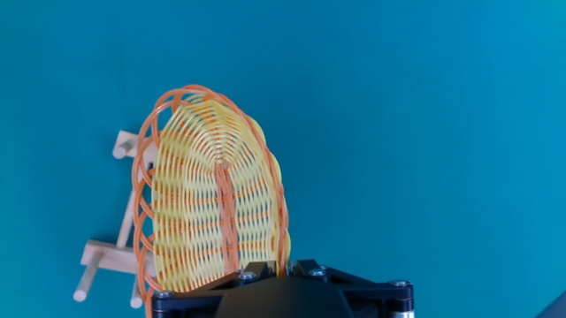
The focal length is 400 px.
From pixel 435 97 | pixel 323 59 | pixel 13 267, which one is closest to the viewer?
pixel 13 267

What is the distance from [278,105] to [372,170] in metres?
0.145

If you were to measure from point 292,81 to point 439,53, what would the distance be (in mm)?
203

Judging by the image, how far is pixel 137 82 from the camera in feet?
1.323

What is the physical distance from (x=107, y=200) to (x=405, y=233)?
35.6 centimetres

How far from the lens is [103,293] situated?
0.408 meters

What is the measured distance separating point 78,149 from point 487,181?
507 millimetres

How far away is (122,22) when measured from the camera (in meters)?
0.395

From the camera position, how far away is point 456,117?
527 millimetres

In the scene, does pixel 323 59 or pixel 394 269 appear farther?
pixel 394 269

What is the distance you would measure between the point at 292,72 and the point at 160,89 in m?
0.145

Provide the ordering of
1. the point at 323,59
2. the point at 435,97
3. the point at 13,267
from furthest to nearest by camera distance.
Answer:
1. the point at 435,97
2. the point at 323,59
3. the point at 13,267

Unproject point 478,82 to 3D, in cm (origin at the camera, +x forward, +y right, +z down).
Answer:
(53.3, 25.6, -10.9)

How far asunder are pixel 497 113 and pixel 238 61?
0.361 m

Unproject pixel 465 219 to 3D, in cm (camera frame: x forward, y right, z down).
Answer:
(54.4, 24.3, 7.4)

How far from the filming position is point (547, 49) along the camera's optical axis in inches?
22.23

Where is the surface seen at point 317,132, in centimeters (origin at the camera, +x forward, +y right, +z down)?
(46.8, 3.7, -3.7)

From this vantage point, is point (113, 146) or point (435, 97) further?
point (435, 97)

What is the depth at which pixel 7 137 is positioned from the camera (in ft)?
1.221

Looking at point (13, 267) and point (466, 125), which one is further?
point (466, 125)

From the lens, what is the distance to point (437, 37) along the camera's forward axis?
0.507m

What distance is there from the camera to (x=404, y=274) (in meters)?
0.520

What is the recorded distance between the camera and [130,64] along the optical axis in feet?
1.312
